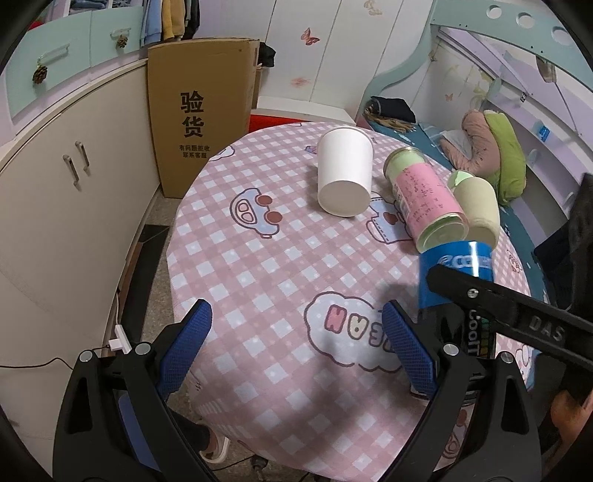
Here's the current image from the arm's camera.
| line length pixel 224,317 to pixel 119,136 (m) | 0.862 |
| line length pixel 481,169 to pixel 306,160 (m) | 1.425 |
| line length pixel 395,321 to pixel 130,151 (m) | 1.021 |
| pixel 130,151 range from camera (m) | 0.696 |
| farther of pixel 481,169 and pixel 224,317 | pixel 481,169 |
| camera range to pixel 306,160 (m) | 0.305 |
